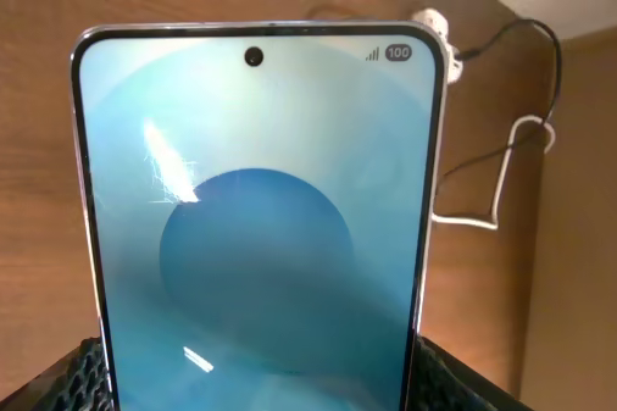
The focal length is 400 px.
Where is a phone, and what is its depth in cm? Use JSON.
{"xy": [256, 123], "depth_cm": 7.8}
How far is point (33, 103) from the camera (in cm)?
32.7
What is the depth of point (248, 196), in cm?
8.2
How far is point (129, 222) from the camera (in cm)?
8.3
